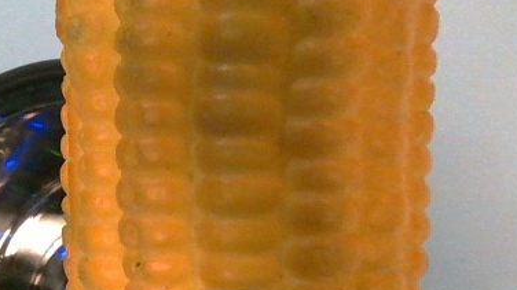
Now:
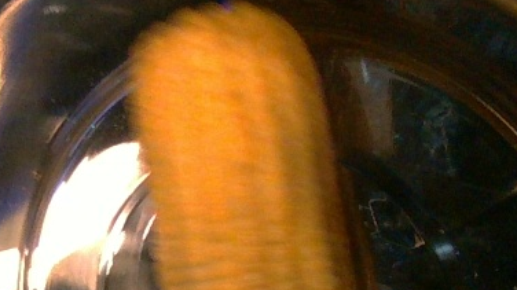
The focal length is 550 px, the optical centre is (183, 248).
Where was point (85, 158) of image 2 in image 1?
[31, 220]
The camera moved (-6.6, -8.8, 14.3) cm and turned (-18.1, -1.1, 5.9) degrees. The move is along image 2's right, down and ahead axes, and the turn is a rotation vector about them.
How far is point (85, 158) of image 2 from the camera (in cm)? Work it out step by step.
Match in image 1: (31, 220)
Lens distortion: small
Without the rotation = (31, 220) rotated by (18.1, 1.1, -5.9) degrees = (21, 55)
Parallax in y = 55 - 158 = -103 px
Pixels from centre = 55 - 248 = -193 px
Depth = (focal length · move down - pixels from centre · move ahead) / parallax = (550 · (-8.8) - (-193) · 14.3) / (-103) = (-4840 - (-2759.9)) / (-103) = -2080.1 / (-103) = 20.2 cm
